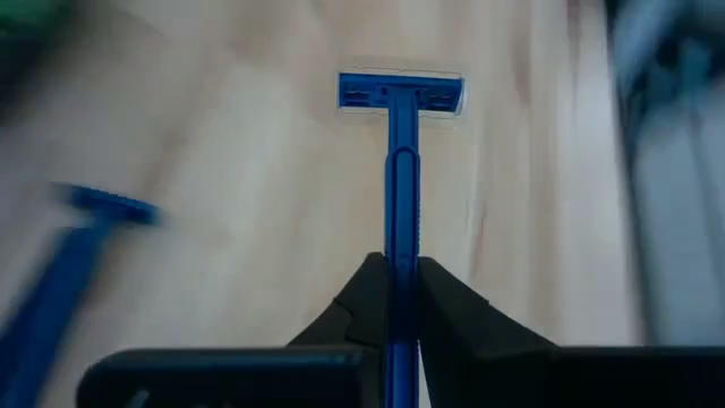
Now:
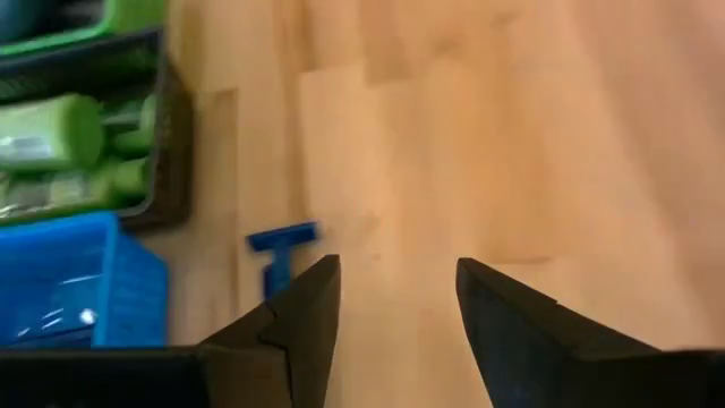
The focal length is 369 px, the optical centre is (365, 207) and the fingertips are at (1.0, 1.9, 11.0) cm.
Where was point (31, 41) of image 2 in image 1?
out of view
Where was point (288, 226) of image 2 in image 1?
[125, 197]
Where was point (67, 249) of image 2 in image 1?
out of view
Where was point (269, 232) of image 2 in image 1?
[99, 193]
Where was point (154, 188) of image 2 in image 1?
out of view
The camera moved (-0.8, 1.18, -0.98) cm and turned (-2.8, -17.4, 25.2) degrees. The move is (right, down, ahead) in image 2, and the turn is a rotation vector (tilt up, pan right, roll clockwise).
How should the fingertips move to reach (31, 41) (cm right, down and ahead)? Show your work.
Same point in image 1: out of view, so can't triangulate
Depth by eye ≈ 20.8 cm
Right of the camera ≈ -19.1 cm
Down from the camera ≈ -9.5 cm
Offset = (right, down, depth) - fingertips = (-19.1, -9.5, 20.8) - (1.0, 1.9, 11.0) = (-20.1, -11.4, 9.8) cm
Would the fingertips close on that exact spot? no
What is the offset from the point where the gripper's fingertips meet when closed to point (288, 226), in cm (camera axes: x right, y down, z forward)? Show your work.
Same point in image 1: (125, 197)
Lens distortion: small
Without the rotation = (125, 197) rotated by (2.8, 17.4, -25.2) degrees = (271, 249)
Shift in y = 249 - 226 = 23 px
Pixels from centre = 249 - 207 = 42 px
Depth = (focal length * move down - pixels from centre * move ahead) / shift = (369 * 1.18 - 42 * (-0.98)) / 23 = (435.42 - (-41.16)) / 23 = 476.58 / 23 = 20.7 cm
Right of the camera = (x - centre x) * depth / focal length = (288 - 365) * 20.7 / 369 = -4.3 cm
Down from the camera = (y - centre y) * depth / focal length = (226 - 207) * 20.7 / 369 = 1.1 cm
Offset = (right, down, depth) - fingertips = (-4.3, 1.1, 20.7) - (1.0, 1.9, 11.0) = (-5.3, -0.8, 9.7) cm
Would the fingertips close on that exact spot? no
